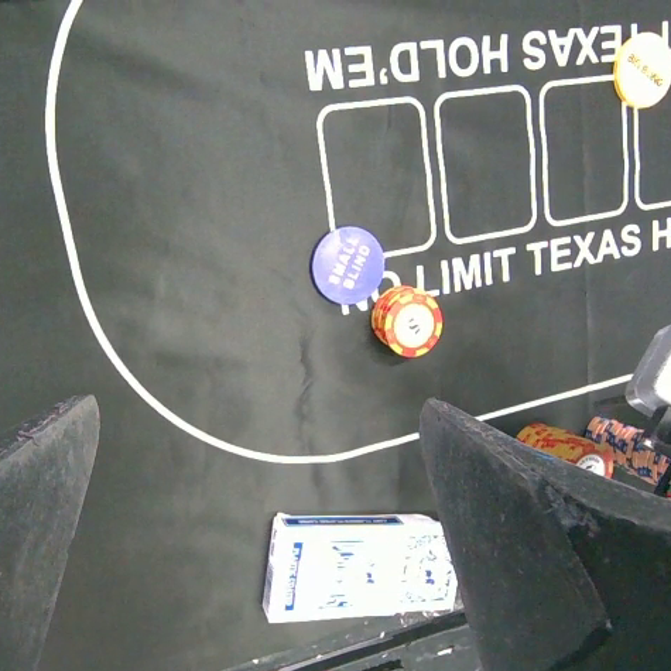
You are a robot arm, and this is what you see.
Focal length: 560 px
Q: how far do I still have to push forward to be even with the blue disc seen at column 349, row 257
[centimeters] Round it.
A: ~18 centimeters
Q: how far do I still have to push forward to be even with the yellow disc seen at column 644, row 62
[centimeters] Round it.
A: ~31 centimeters
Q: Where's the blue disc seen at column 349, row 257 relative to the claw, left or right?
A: Right
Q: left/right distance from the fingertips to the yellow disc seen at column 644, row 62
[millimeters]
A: Right: 261 millimeters
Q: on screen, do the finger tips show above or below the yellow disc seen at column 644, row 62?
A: Below
